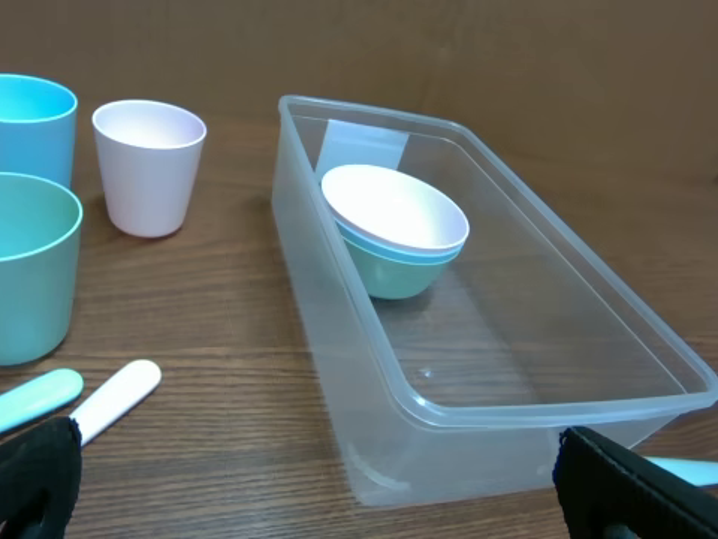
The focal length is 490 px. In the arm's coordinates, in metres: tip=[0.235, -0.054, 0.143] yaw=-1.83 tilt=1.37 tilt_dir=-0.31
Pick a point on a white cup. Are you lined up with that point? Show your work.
White cup: pixel (148, 134)
Going straight down, the gripper lands: below the picture
Error right in the picture ≈ -0.112 m
Error up in the picture ≈ 0.303 m
Picture right, in the arm's axes = (cos(yaw), sin(yaw)) = (cos(-1.83), sin(-1.83)) = (-0.256, -0.967)
Picture up, in the arm's axes = (-sin(yaw), cos(yaw)) = (0.967, -0.256)
Move = error right * picture right + error up * picture up = -0.112 * (-0.256, -0.967) + 0.303 * (0.967, -0.256) = (0.322, 0.031) m
New position = tip + move = (0.235, -0.054) + (0.322, 0.031) = (0.557, -0.023) m
Distance to move = sqrt(0.322^2 + 0.031^2) = 0.323 m
Lined up (within 0.02 m)? 0.323 >= 0.02, so no
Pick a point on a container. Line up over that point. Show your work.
Container: pixel (527, 351)
Going straight down, the gripper lands: below the picture
Error right in the picture ≈ 0.197 m
Error up in the picture ≈ 0.195 m
Picture right, in the arm's axes = (cos(yaw), sin(yaw)) = (cos(-1.83), sin(-1.83)) = (-0.256, -0.967)
Picture up, in the arm's axes = (-sin(yaw), cos(yaw)) = (0.967, -0.256)
Move = error right * picture right + error up * picture up = 0.197 * (-0.256, -0.967) + 0.195 * (0.967, -0.256) = (0.138, -0.240) m
New position = tip + move = (0.235, -0.054) + (0.138, -0.240) = (0.373, -0.294) m
Distance to move = sqrt(0.138^2 + (-0.240)^2) = 0.277 m
Lined up before the move (within 0.02 m)? 0.277 >= 0.02, so no
